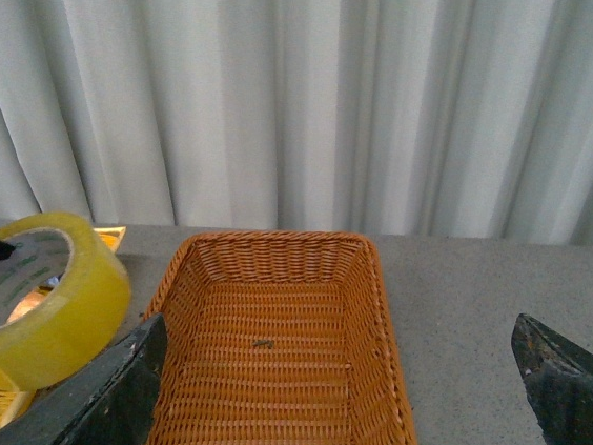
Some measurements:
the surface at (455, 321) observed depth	50.1 cm
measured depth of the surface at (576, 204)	62.8 cm
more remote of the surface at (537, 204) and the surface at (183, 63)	the surface at (537, 204)
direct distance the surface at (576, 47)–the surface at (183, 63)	52.8 cm
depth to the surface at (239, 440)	35.3 cm
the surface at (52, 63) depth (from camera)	59.9 cm
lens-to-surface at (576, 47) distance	55.6 cm
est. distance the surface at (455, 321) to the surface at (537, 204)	29.5 cm
